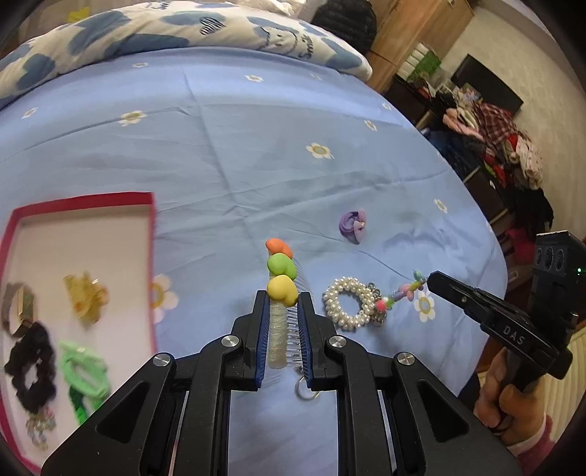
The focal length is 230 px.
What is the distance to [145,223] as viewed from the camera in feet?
0.661

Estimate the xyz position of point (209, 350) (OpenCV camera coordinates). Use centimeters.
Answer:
(-2.6, 4.0, 7.2)

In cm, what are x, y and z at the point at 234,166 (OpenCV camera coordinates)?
(-6.3, -9.8, 28.3)

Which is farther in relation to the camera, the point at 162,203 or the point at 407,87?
the point at 407,87

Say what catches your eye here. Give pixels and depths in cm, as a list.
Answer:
- bed (238, 154): 29.8 cm

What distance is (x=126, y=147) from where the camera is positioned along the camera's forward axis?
0.240 metres

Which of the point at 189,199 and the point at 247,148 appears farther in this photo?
the point at 247,148

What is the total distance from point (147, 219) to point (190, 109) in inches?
9.39

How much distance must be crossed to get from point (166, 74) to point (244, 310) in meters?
0.541

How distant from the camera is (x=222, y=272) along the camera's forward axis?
207 millimetres

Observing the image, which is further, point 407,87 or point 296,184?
point 407,87

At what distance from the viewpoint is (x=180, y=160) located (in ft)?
0.847

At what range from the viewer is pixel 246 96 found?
402mm

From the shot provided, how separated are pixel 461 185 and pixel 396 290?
0.639 meters

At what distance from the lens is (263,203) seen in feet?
0.880

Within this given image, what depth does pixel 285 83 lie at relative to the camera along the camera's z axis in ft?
1.695

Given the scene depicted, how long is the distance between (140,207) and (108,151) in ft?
0.429

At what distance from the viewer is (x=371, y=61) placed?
1545 millimetres
